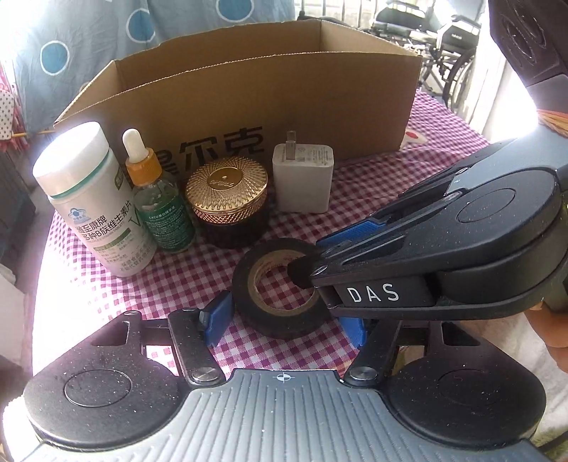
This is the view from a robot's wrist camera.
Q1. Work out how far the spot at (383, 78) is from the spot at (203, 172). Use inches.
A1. 6.3

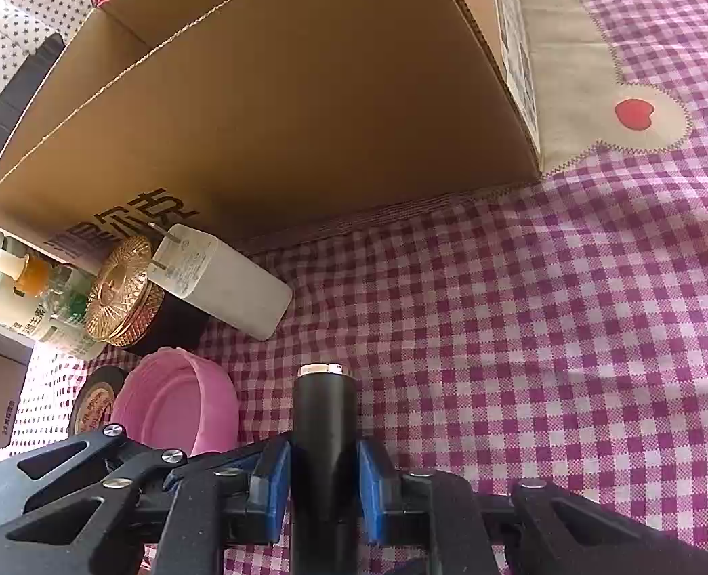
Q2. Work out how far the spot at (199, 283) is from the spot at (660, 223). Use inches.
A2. 6.4

